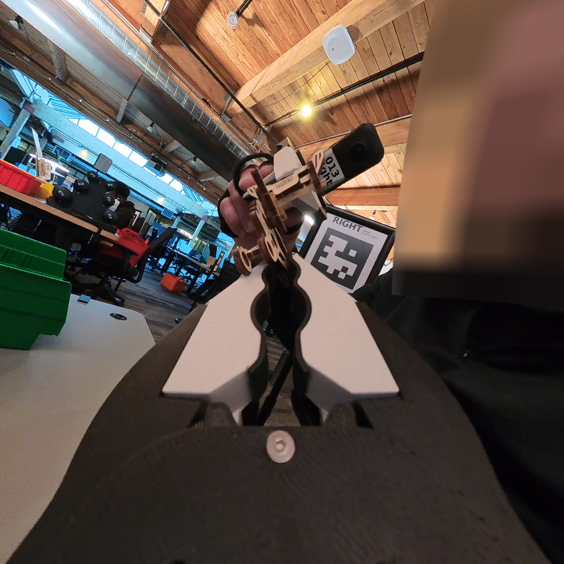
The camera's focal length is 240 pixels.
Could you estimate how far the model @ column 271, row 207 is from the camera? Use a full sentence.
The range from the camera to the model @ column 271, row 207 is 12.4 cm.
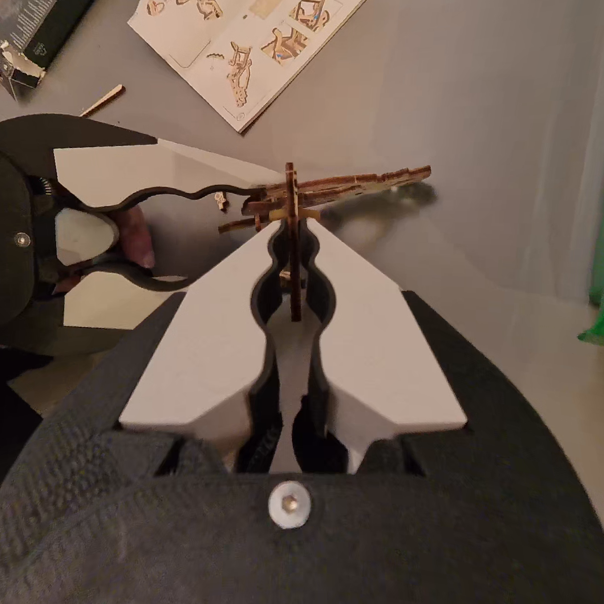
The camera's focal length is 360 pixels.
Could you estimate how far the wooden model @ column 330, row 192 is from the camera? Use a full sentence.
The range from the camera to the wooden model @ column 330, row 192 is 15.5 cm.
